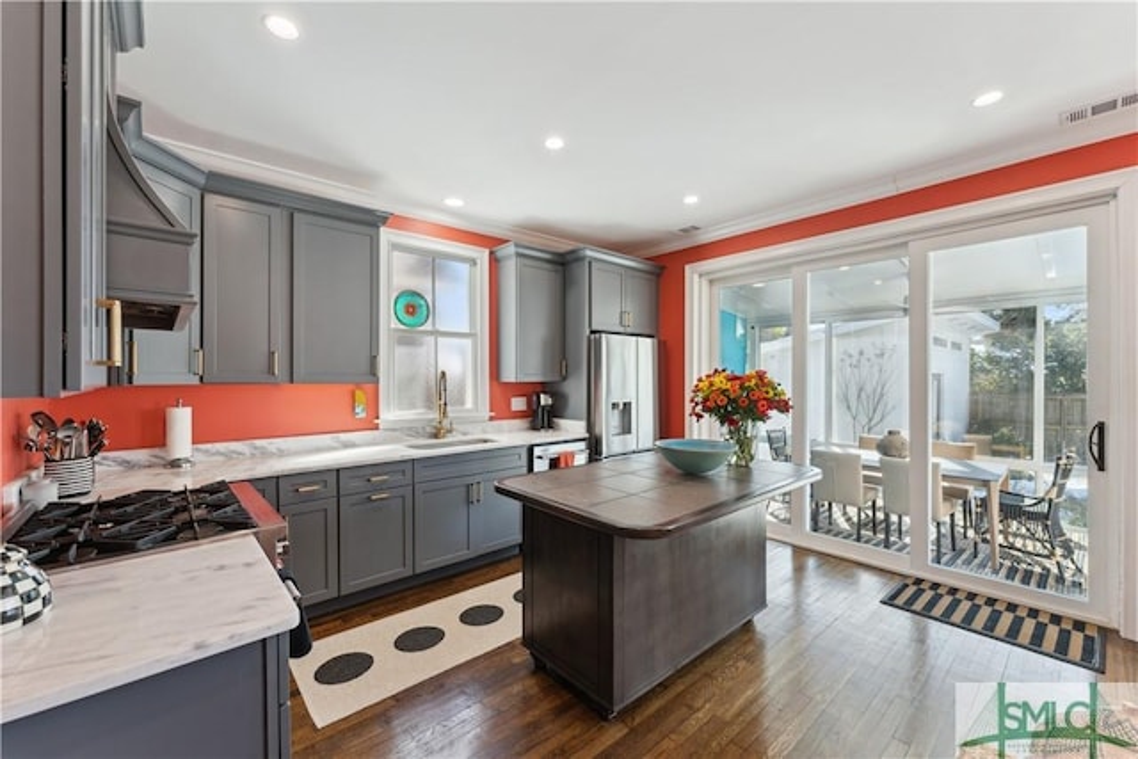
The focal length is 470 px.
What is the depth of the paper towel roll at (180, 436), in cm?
258.8
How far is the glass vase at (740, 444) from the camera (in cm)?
259.2
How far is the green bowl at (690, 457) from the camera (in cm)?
236.3
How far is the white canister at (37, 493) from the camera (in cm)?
188.1
